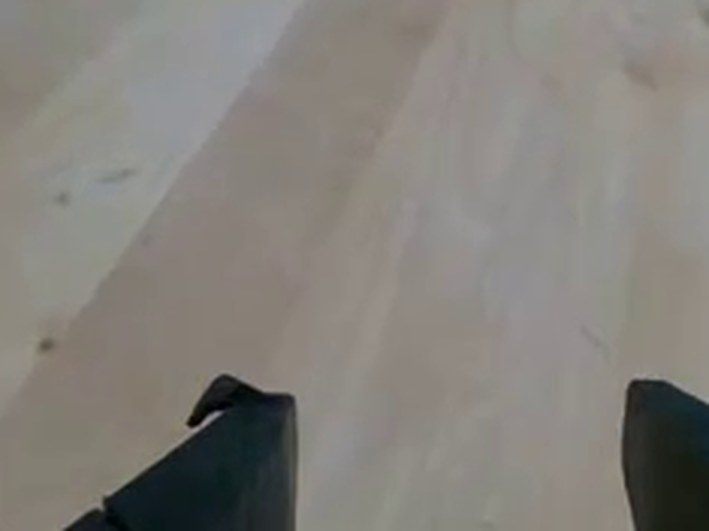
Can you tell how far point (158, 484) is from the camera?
About 3.1 inches.
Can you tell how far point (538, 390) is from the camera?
About 10.6 inches.
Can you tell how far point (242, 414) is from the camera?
About 3.8 inches.
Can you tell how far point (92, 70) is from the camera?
About 12.1 inches.
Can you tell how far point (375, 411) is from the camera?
About 9.8 inches.
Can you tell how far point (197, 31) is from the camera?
About 13.2 inches.
